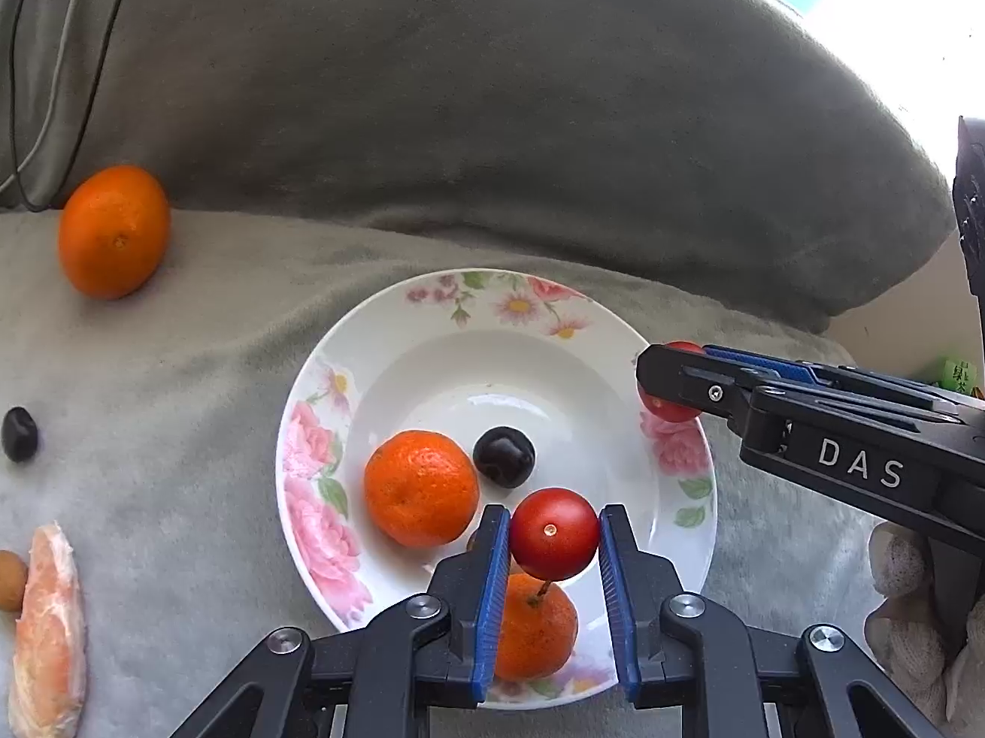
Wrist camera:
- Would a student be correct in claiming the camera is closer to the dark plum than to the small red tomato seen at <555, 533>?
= no
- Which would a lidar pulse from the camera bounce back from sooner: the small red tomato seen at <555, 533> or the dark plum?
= the small red tomato
